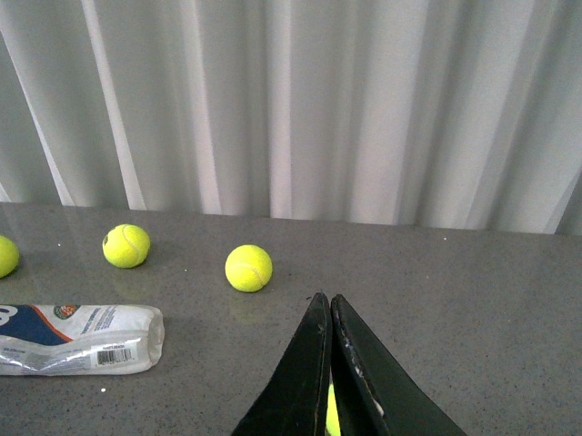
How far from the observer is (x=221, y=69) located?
0.588 metres

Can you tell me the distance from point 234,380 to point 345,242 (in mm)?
331

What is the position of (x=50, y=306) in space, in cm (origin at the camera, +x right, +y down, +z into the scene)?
(-29.1, 10.2, 43.4)

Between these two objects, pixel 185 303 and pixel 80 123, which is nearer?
pixel 185 303

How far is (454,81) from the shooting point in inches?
23.40

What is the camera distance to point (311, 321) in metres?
0.085

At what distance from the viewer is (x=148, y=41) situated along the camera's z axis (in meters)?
0.592

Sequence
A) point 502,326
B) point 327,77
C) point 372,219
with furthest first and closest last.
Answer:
point 372,219
point 327,77
point 502,326

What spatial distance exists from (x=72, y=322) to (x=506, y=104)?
27.37 inches

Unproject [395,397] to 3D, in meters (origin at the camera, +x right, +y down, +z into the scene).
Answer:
(0.018, 0.031, 0.063)

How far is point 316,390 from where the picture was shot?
0.214ft

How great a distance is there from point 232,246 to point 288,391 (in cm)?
58.1

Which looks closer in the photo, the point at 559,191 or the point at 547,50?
the point at 547,50

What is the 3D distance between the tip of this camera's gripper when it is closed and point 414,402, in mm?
41

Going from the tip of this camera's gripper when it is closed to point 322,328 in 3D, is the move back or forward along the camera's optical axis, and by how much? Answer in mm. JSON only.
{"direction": "back", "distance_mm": 18}

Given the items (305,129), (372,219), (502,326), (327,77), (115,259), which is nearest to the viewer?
(502,326)

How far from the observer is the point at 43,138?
0.656m

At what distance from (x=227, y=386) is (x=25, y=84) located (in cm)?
59.8

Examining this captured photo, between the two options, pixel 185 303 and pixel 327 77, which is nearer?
pixel 185 303

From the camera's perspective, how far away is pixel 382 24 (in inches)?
21.36

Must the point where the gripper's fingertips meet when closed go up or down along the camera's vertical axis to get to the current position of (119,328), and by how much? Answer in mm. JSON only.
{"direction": "down", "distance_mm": 93}

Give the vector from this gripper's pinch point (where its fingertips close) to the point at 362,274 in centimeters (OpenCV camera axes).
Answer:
(10.5, 6.1, 47.6)

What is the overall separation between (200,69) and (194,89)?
0.129ft

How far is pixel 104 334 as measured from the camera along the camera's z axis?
1.277 ft

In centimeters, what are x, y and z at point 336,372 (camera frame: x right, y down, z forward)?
(1.1, 3.6, 8.6)

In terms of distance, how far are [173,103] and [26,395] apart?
490 mm

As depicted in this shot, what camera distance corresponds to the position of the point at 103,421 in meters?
0.360
